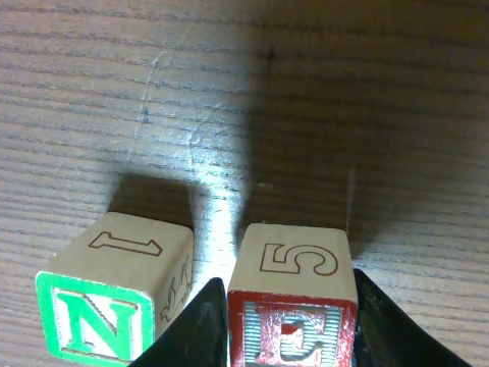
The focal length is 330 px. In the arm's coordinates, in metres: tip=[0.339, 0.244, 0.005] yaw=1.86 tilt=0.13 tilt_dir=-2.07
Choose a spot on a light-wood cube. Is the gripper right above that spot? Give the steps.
Light-wood cube: pixel (291, 295)
Going straight down, the gripper lands at: (277, 303)
Gap right in the image ≈ 0.006 m
Gap up in the image ≈ 0.015 m
Image right, in the arm's axes = (cos(yaw), sin(yaw)) = (cos(1.86), sin(1.86)) = (-0.285, 0.958)
Image up, in the arm's axes = (-sin(yaw), cos(yaw)) = (-0.958, -0.285)
Move = gap right * image right + gap up * image up = 0.006 * (-0.285, 0.958) + 0.015 * (-0.958, -0.285) = (-0.016, 0.001) m
Goal = tip + move = (0.339, 0.244) + (-0.016, 0.001) = (0.323, 0.245) m
Length of the move = sqrt((-0.016)^2 + 0.001^2) = 0.016 m
Lined up (within 0.02 m)? 0.016 < 0.02, so yes
